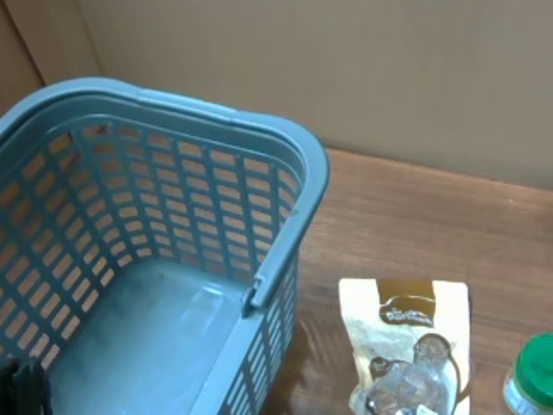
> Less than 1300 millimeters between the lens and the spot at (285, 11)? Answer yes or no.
Yes.
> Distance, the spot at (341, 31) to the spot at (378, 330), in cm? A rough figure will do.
37 centimeters.
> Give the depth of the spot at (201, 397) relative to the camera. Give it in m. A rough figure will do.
0.33 meters.
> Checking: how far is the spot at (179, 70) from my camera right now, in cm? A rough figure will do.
84 centimeters.
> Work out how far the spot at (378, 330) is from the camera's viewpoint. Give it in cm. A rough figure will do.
60 centimeters.
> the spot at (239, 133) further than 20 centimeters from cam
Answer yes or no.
Yes.
